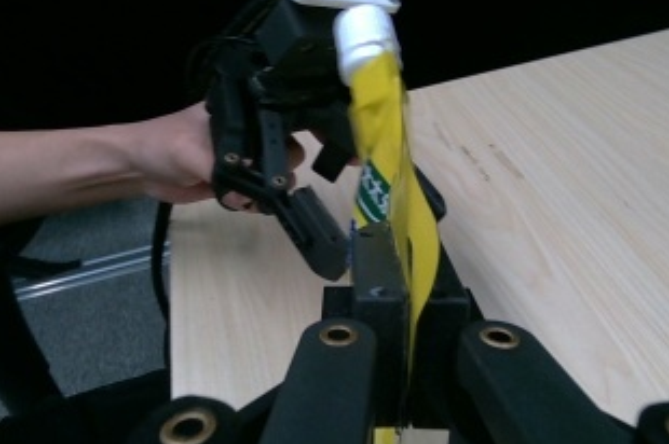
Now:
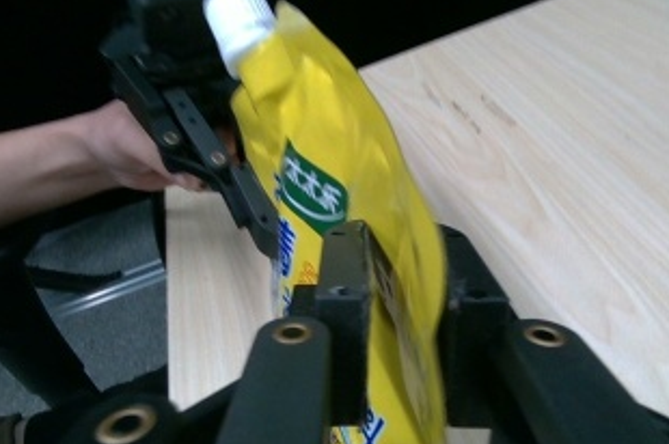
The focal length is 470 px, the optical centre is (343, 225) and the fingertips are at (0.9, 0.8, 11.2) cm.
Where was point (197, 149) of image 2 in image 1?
[263, 170]
